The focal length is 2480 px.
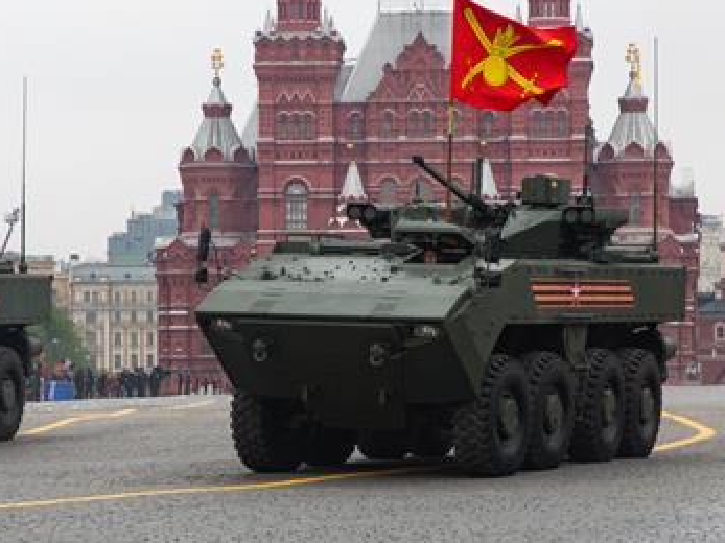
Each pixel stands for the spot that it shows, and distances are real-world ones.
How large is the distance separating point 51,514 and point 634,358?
25.8 ft

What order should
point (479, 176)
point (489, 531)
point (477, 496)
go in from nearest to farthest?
1. point (489, 531)
2. point (477, 496)
3. point (479, 176)

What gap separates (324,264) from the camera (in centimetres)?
2076

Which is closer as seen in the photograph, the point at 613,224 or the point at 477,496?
the point at 477,496

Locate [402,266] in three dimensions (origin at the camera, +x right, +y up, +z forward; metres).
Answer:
(0.33, 0.04, 20.46)

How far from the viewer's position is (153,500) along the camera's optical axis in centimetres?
1786

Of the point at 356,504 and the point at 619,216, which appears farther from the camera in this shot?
the point at 619,216

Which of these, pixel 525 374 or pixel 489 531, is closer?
pixel 489 531

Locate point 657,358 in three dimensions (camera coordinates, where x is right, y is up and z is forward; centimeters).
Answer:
(281, -83, 2365)

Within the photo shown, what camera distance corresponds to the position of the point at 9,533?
49.8 feet

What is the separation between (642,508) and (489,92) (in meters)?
11.7

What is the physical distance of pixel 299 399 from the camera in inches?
812

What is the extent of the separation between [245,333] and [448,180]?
2.32 metres

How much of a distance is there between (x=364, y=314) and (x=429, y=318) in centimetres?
58

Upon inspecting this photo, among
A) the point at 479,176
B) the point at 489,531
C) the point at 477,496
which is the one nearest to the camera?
the point at 489,531

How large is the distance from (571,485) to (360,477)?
2032 mm

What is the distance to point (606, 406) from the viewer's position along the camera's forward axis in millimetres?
22245

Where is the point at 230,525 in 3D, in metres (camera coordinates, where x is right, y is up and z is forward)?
(-0.84, -1.61, 15.70)

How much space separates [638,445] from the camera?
75.2 feet

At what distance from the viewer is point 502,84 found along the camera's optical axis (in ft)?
91.9

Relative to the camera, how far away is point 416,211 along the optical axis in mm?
21700

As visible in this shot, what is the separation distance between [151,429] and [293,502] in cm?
1458

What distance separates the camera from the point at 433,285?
779 inches
